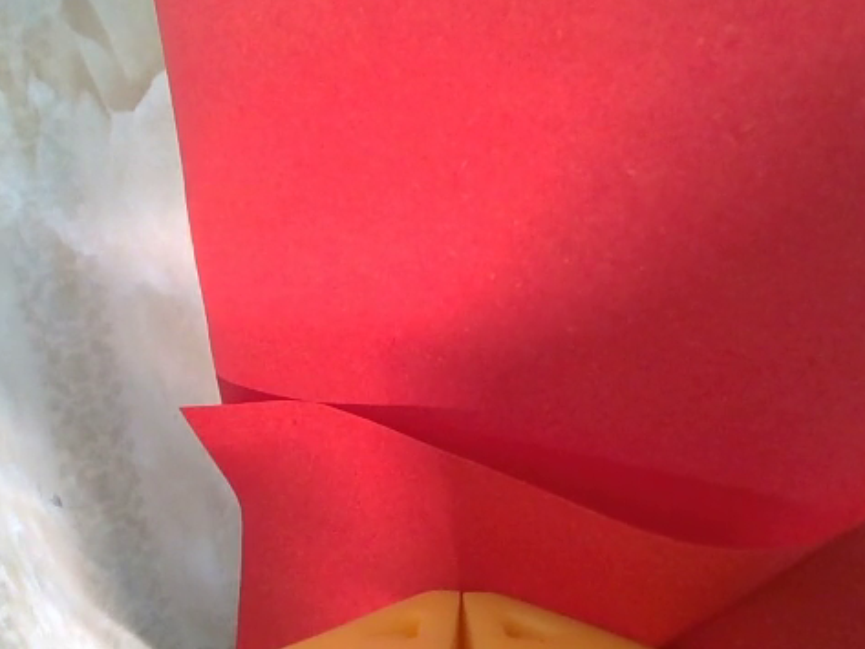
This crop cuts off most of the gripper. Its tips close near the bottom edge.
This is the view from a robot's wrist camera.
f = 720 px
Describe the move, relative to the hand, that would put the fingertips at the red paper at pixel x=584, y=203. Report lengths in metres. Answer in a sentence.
My fingers reach the red paper at pixel x=584, y=203 once I move 0.010 m to the right, 0.056 m up and 0.004 m back.
